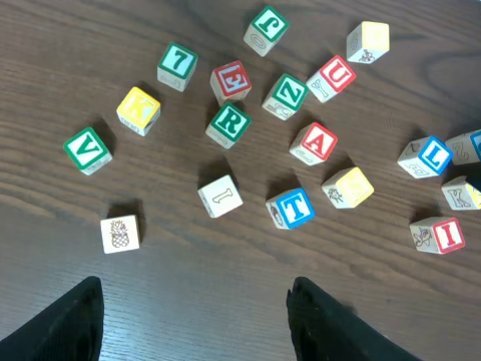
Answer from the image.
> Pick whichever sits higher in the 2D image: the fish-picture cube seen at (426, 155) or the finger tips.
the fish-picture cube seen at (426, 155)
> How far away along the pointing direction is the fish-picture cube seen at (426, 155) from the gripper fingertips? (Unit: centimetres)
roughly 23.3 centimetres
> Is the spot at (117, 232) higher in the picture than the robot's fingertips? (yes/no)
yes
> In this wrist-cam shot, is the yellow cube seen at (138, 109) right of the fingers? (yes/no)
no
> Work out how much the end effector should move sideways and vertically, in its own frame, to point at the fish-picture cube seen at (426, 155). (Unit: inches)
9.3 inches right, 1.9 inches down
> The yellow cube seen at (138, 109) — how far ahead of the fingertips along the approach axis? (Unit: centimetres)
roughly 22.6 centimetres
